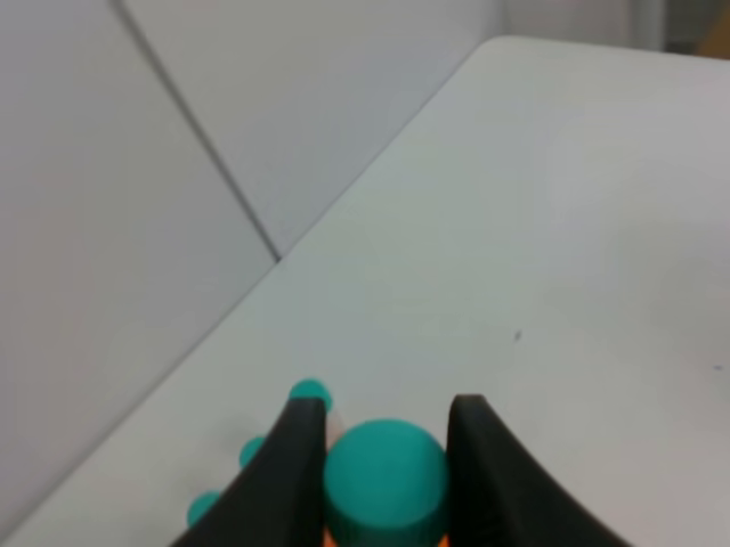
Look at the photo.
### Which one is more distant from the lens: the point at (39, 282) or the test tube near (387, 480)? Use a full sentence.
Depth comparison of the point at (39, 282) and the test tube near (387, 480): the farther is the point at (39, 282).

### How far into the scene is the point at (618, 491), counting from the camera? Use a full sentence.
Looking through the camera, the point at (618, 491) is about 37.5 centimetres away.

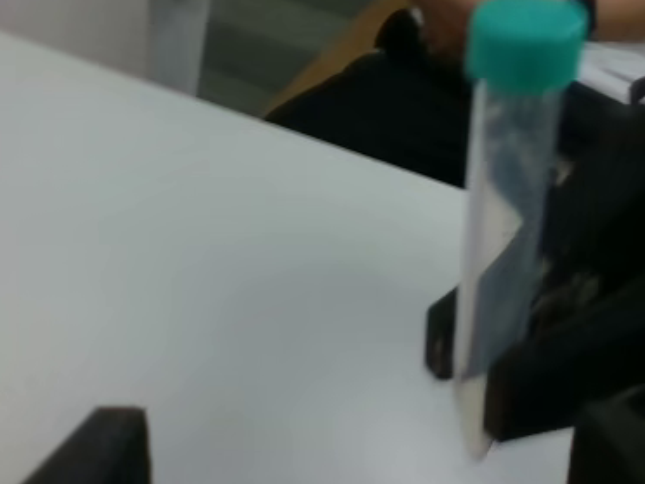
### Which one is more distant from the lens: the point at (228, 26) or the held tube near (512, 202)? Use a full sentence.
Depth comparison of the point at (228, 26) and the held tube near (512, 202): the farther is the point at (228, 26).

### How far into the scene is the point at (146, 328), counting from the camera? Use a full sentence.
Looking through the camera, the point at (146, 328) is about 55.8 centimetres away.

